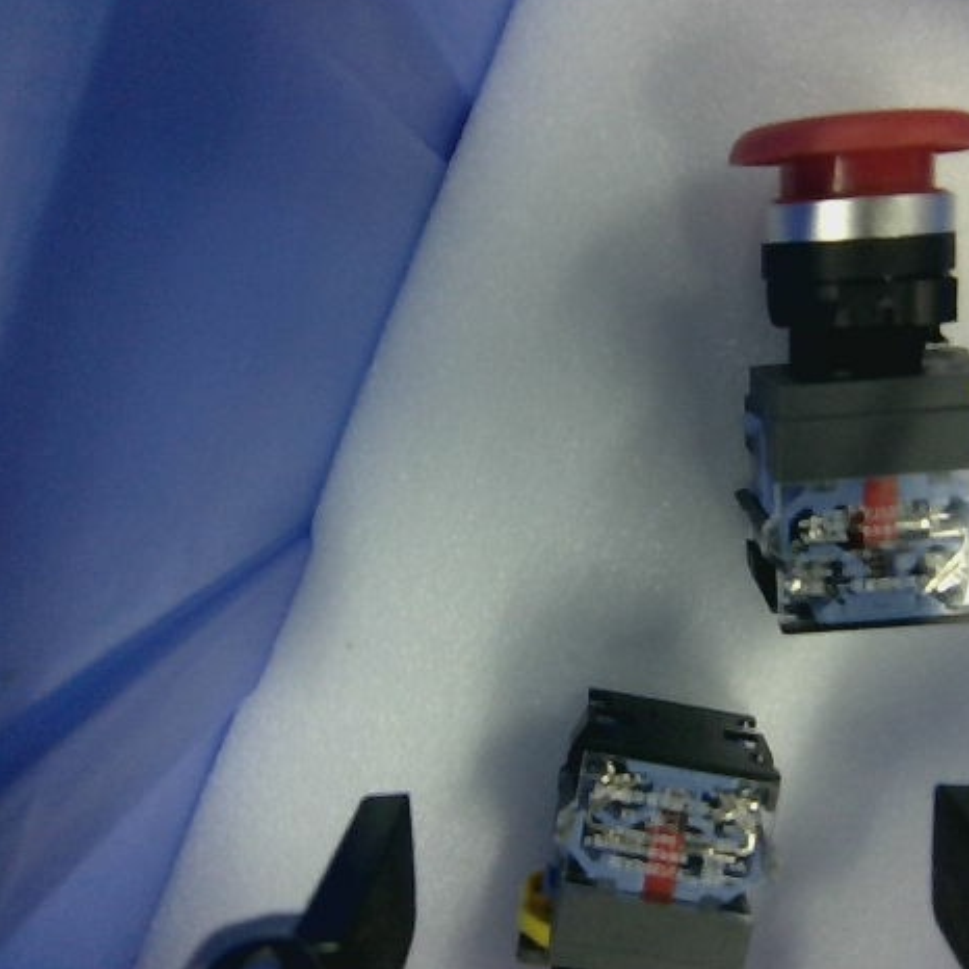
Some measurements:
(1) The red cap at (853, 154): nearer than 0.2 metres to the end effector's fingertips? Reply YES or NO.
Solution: YES.
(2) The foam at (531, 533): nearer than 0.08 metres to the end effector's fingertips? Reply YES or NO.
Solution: YES.
